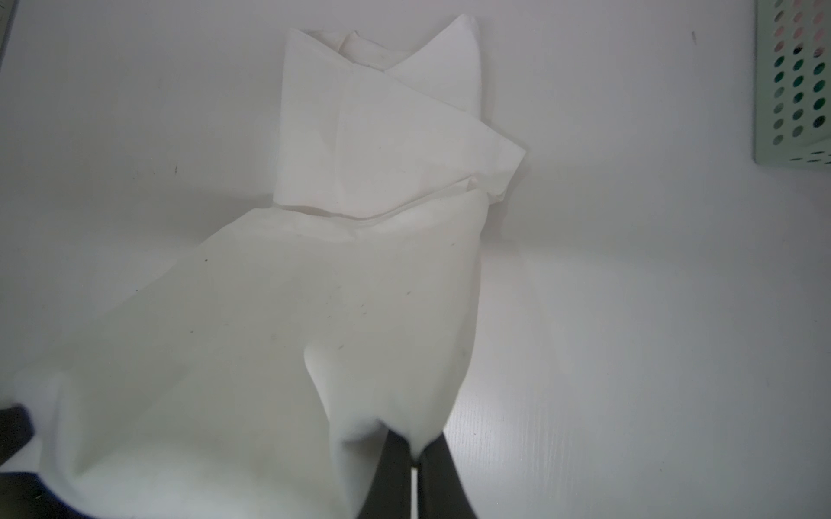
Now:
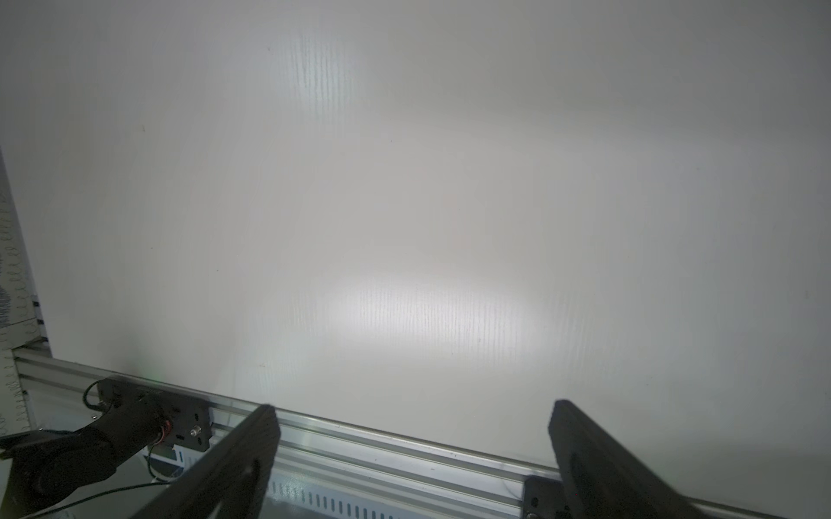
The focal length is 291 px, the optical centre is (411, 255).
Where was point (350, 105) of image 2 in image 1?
[398, 187]
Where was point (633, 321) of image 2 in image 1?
[642, 406]
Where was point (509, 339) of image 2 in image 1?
[532, 421]
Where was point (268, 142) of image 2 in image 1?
[311, 205]
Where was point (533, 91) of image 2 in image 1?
[552, 201]
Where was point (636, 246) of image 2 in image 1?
[638, 335]
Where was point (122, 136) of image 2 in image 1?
[145, 175]
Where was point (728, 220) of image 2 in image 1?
[703, 319]
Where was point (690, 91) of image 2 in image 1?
[663, 219]
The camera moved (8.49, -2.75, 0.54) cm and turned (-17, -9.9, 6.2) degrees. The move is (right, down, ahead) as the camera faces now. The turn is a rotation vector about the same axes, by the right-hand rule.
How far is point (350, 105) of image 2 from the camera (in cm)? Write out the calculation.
Same point in image 1: (398, 187)
Lens distortion: small, but non-square pixels can throw off triangulation
Depth by eye ≈ 28.2 cm
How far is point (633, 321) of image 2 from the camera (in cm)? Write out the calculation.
Same point in image 1: (642, 406)
Lens distortion: small, but non-square pixels can throw off triangulation
Depth by eye ≈ 25.7 cm
